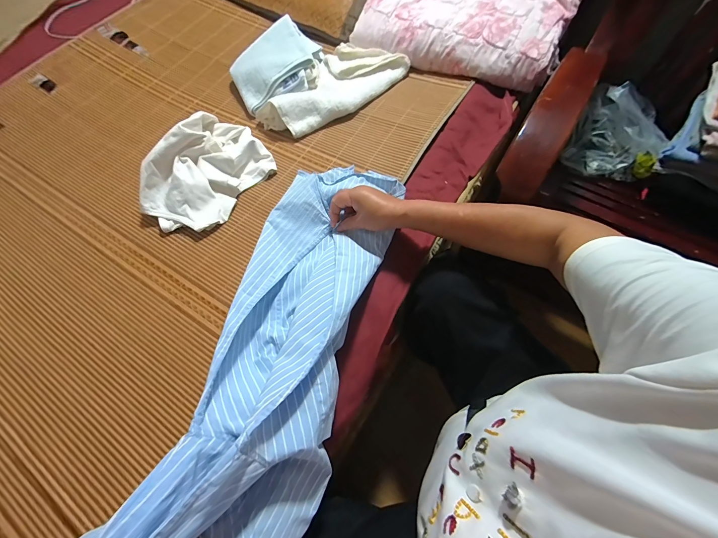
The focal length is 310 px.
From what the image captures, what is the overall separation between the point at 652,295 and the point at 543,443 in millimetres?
147

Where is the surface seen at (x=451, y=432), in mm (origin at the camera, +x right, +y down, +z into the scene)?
(128, 227, 423)

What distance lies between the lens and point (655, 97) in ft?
2.541

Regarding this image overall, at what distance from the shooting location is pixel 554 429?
0.259 metres

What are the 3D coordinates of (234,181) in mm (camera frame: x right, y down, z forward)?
(-236, -166, 580)

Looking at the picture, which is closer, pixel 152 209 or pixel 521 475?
pixel 521 475

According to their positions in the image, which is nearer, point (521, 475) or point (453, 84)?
point (521, 475)

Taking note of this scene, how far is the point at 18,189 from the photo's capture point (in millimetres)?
639

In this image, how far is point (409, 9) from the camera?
69.0 centimetres

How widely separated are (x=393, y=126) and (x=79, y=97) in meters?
0.778

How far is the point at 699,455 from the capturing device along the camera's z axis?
6.72 inches

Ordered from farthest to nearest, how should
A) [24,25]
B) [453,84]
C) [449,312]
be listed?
[24,25]
[453,84]
[449,312]

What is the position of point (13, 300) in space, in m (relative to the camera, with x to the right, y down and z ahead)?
(-0.577, 0.053, 0.510)

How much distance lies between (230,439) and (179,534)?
90 mm

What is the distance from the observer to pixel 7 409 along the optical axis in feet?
1.473

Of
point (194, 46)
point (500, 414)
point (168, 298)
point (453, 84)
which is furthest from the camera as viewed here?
point (194, 46)

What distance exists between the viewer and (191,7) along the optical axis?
0.899 metres

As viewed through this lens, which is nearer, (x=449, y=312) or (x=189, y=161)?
(x=449, y=312)

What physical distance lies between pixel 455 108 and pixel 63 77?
38.09 inches

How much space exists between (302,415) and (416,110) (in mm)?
618

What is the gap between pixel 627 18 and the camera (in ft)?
2.250

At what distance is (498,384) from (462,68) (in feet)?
2.143

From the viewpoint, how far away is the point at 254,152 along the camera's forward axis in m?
0.615
